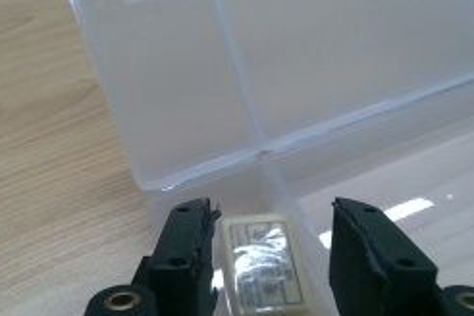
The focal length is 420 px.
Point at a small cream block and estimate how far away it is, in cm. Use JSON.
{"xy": [264, 270], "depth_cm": 12.2}
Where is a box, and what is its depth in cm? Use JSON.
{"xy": [363, 95], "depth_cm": 14.9}
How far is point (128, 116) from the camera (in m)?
0.13
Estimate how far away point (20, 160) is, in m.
0.16
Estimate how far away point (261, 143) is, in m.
0.14
